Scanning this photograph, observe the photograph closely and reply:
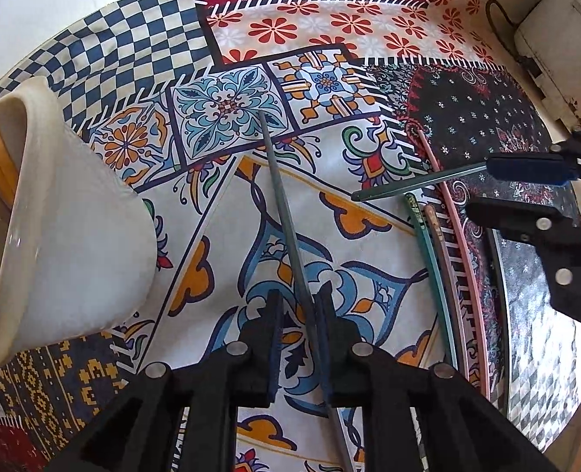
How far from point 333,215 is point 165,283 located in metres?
0.095

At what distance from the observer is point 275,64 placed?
15.9cm

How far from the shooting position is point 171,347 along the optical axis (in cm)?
11.8

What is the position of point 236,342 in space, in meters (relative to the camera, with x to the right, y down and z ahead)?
(-0.018, 0.035, 0.081)

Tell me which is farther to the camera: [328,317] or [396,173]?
[396,173]

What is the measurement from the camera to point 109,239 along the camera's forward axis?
7.9cm

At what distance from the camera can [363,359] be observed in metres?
0.073

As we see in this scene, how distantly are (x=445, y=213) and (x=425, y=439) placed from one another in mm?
137

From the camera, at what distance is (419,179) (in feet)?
0.491

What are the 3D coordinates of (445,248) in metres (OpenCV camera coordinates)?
(0.094, 0.008, 0.143)

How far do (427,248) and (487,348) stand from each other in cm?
9.1

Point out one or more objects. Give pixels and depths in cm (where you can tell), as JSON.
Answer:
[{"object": "grey stick", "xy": [288, 234], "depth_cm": 13.6}, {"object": "white cup", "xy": [60, 229]}]

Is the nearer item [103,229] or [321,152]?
[103,229]

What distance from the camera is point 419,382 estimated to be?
0.209 feet

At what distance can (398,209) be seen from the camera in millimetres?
146

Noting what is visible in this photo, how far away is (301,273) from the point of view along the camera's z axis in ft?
0.434

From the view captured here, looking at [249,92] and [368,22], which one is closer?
[249,92]

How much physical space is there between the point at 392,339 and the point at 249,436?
0.314ft
